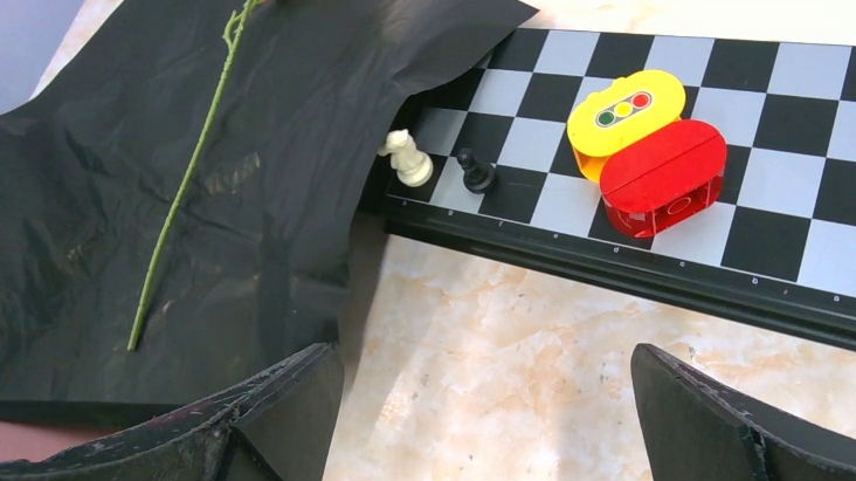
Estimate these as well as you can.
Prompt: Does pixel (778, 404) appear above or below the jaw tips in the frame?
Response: Below.

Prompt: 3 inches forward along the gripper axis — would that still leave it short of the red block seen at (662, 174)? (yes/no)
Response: Yes.

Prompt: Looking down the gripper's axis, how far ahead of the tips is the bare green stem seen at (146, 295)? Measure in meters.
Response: 0.192 meters.

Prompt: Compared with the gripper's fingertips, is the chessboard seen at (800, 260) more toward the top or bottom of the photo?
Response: Top.

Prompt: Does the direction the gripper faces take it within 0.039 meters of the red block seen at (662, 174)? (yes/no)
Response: No.

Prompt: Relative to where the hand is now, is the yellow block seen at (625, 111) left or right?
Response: Right.

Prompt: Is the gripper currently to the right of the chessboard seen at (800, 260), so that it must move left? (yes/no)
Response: No.

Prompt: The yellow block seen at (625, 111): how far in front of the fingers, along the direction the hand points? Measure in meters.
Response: 0.162 meters.

